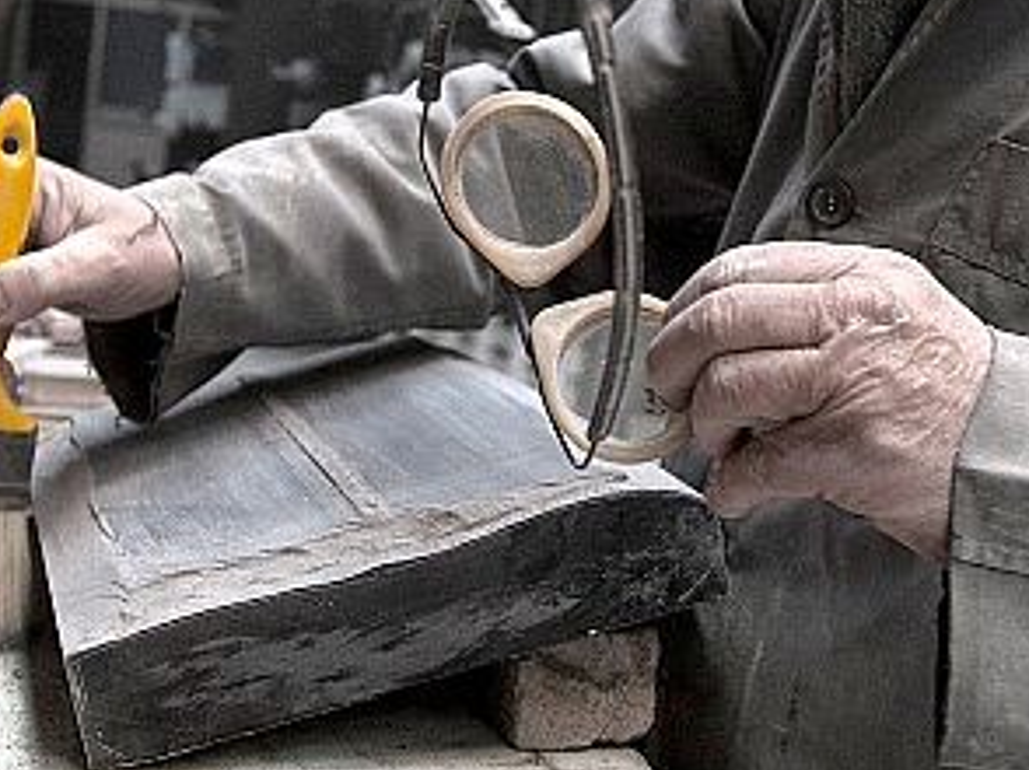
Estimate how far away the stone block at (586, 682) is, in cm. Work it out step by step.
Edges: (491, 700), (659, 680)
True span ~ 10.0 cm
Span in pixels = sqrt((659 - 491)**2 + (700 - 680)**2) = 169 px
Focal length ~ 1870 px
Distance from the camera = focal length * true span / span in pixels = 1870 * 10.0 / 169 = 110.7 cm
